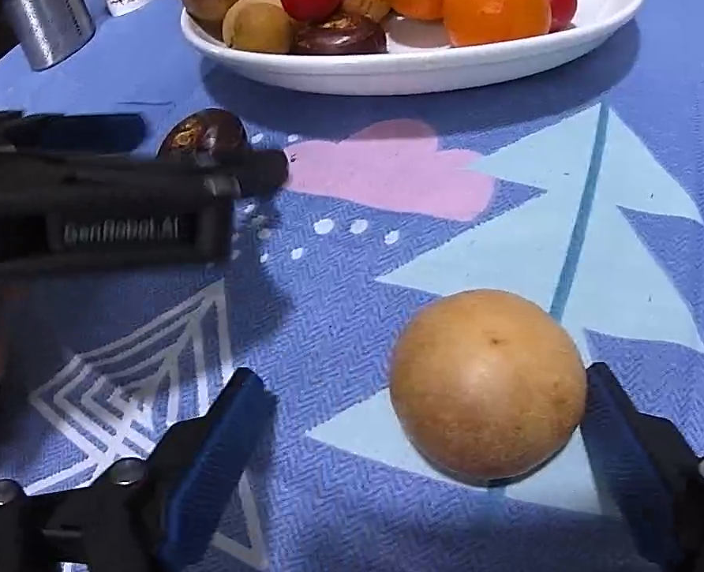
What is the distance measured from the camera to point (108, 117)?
0.651 ft

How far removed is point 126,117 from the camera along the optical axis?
21.0 cm

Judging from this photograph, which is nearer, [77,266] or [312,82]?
[77,266]

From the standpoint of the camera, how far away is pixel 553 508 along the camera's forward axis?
0.100m

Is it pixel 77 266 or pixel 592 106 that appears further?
pixel 592 106

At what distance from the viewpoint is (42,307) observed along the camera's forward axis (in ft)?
0.562

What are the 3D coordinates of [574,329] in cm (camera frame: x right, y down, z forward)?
(6.1, 1.3, 12.5)

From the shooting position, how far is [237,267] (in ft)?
0.532

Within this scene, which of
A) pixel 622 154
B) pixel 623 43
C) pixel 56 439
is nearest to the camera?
pixel 56 439

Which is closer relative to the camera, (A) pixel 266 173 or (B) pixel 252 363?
(B) pixel 252 363

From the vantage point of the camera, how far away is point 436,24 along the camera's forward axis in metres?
0.216

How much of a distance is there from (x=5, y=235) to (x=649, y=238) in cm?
17.9

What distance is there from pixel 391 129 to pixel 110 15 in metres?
0.370

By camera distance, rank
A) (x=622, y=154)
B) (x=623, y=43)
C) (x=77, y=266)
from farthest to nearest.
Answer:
(x=623, y=43)
(x=622, y=154)
(x=77, y=266)

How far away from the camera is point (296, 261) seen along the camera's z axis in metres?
0.159

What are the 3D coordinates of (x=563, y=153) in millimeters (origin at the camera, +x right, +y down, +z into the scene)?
(78, -49, 164)

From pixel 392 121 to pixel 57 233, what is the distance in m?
0.139

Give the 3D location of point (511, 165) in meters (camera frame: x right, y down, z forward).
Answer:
(0.057, -0.043, 0.165)

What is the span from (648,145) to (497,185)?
6.8 centimetres

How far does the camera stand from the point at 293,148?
0.630 ft

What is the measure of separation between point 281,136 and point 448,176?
0.252 feet

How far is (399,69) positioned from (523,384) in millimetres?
115

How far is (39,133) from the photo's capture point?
0.156 meters
